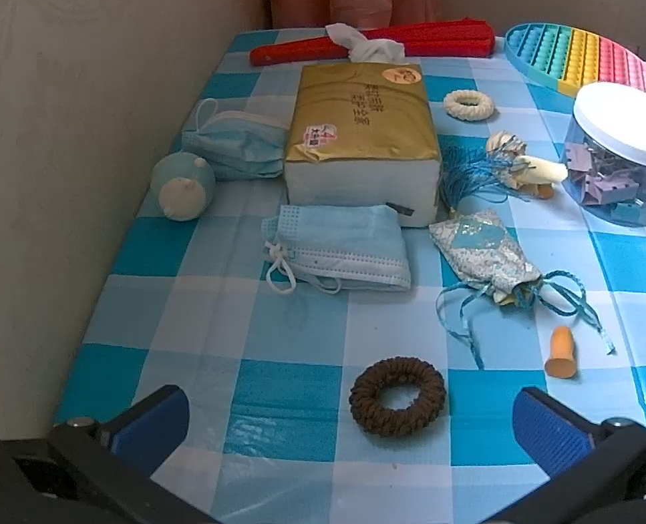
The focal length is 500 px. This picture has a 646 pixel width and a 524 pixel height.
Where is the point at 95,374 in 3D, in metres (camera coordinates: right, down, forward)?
(-0.134, 0.065, 0.267)

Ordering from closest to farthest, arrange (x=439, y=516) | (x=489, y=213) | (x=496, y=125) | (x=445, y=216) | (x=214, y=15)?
(x=439, y=516)
(x=489, y=213)
(x=445, y=216)
(x=496, y=125)
(x=214, y=15)

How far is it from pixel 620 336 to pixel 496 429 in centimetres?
10.5

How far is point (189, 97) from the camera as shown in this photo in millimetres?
453

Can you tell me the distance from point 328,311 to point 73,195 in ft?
0.561

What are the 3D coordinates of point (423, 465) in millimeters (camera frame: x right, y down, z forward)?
(48, 98, 222)

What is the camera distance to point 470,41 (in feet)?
1.670

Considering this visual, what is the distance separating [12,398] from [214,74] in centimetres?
40.2

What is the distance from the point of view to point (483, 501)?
20.7 centimetres

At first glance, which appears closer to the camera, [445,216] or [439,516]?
[439,516]

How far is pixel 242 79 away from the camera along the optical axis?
1.611ft

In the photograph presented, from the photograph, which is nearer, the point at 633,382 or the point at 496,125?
the point at 633,382

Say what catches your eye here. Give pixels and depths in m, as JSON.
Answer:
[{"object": "cream scrunchie", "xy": [469, 103], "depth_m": 0.435}, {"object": "folded blue face mask", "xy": [341, 247], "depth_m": 0.287}, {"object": "gold tissue pack", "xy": [361, 139], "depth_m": 0.300}, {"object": "small plush toy", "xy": [182, 189], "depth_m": 0.321}, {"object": "brown hair scrunchie", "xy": [398, 397], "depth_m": 0.249}]

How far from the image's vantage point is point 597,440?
87 millimetres

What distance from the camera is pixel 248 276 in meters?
0.311

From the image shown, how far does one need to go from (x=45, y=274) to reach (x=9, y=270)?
33 mm

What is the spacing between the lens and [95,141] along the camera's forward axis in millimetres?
296

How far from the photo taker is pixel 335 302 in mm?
294
